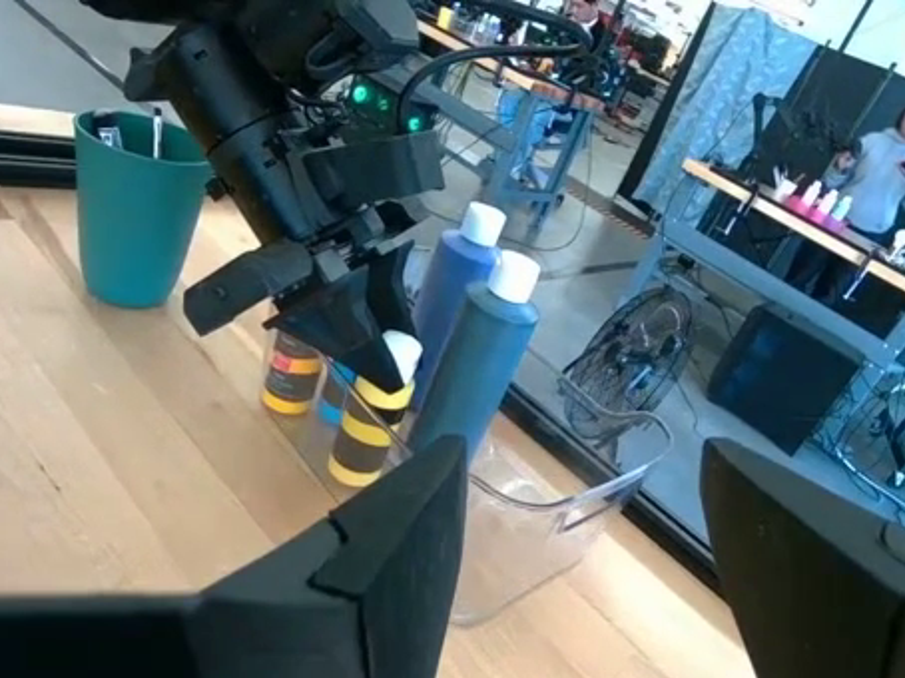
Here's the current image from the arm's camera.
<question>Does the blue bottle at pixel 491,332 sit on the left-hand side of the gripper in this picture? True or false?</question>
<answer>True.</answer>
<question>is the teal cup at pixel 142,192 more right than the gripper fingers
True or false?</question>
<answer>False.</answer>
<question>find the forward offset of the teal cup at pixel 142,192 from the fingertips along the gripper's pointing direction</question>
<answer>Approximately 0.340 meters.</answer>
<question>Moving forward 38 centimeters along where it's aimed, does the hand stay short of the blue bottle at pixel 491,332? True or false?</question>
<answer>False.</answer>
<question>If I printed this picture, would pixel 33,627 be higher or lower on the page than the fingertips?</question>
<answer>Lower.</answer>
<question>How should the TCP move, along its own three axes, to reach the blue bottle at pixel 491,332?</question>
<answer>Left by 0.035 meters, down by 0.068 meters, forward by 0.271 meters.</answer>
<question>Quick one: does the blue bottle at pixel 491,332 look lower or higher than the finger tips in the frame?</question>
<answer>Higher.</answer>
